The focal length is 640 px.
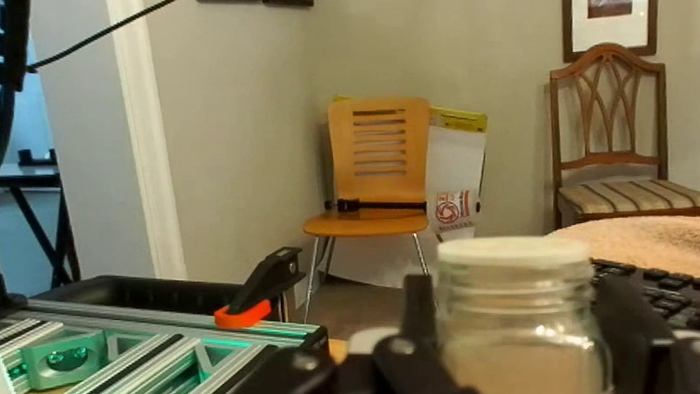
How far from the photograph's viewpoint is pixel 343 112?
253.6 cm

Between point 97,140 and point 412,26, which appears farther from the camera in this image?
point 412,26

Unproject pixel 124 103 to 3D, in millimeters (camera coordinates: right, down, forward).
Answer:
(-574, -237, 1709)

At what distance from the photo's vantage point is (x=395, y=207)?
95.69 inches

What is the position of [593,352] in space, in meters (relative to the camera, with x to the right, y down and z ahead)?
(0.057, 0.037, 0.145)

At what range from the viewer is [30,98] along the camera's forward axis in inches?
88.79

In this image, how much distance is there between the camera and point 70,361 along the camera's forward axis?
477 millimetres

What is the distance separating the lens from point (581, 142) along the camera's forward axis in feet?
7.57

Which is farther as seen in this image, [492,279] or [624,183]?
[624,183]

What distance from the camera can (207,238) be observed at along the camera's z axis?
6.607ft

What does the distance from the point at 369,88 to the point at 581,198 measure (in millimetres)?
993

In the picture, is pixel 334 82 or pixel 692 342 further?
pixel 334 82

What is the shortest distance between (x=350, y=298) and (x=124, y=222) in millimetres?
1041

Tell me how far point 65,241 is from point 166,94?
71.9cm

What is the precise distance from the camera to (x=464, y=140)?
7.888ft

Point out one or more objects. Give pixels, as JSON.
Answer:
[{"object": "clear glass jar", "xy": [529, 375]}]

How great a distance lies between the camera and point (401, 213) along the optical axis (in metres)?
2.36

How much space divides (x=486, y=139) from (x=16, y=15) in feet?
7.51
